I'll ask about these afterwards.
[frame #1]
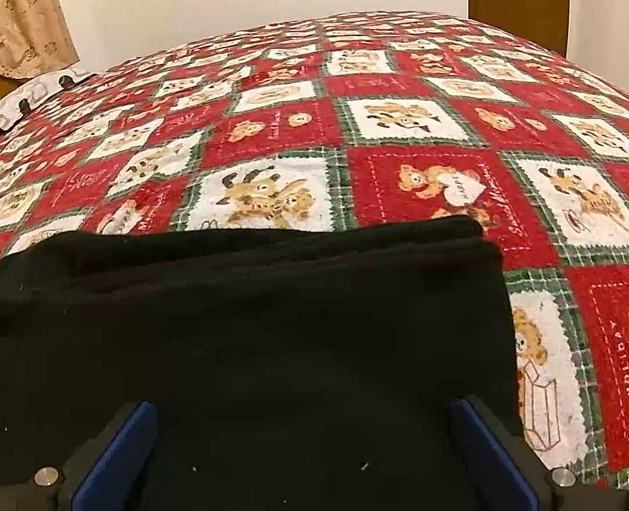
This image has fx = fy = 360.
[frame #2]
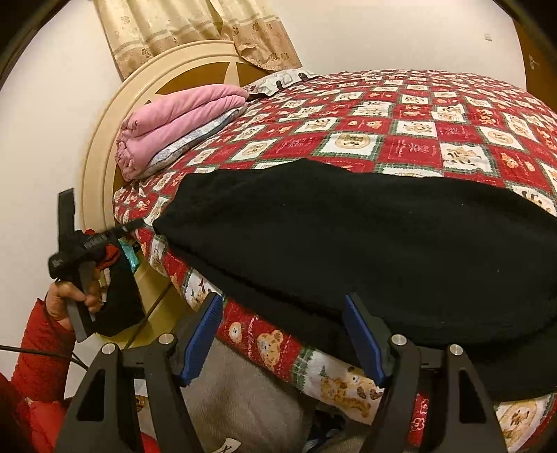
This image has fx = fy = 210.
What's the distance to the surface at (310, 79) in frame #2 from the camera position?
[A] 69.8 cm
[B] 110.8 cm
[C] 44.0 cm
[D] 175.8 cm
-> B
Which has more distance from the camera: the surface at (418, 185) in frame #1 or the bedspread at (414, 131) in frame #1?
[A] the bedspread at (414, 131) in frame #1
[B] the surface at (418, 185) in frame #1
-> A
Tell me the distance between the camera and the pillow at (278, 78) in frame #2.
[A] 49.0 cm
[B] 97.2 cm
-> B
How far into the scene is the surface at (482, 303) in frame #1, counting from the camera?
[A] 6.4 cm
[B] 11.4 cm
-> B
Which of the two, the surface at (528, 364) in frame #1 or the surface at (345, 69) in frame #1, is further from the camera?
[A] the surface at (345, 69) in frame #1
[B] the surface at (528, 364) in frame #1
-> A
